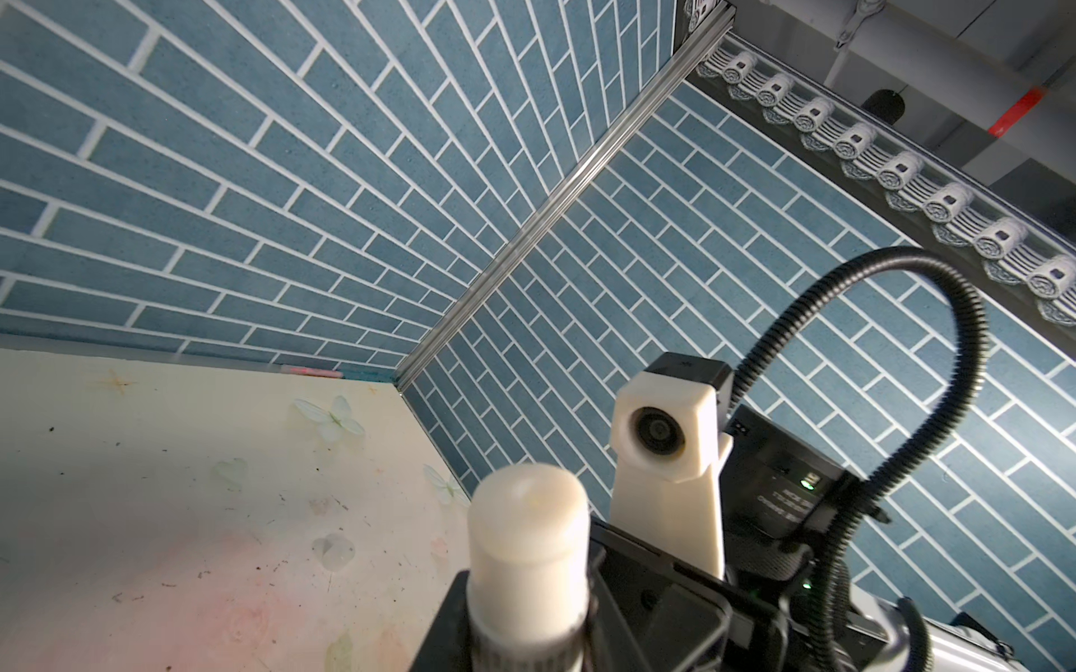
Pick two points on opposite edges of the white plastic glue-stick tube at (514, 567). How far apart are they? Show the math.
True span ≈ 2.1 cm
Opposite edges: (471, 567), (586, 568)
Span in the image = √((586 - 471)² + (568 - 567)²) = 115 px
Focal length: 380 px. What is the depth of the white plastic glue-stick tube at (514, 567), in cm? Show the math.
Distance = focal length · true span / span in the image = 380 · 2.1 / 115 = 6.9 cm
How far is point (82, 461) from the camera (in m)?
0.325
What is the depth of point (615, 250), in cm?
74.4
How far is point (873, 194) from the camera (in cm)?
61.0
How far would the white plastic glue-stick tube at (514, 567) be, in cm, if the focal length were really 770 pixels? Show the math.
Distance = focal length · true span / span in the image = 770 · 2.1 / 115 = 14.1 cm
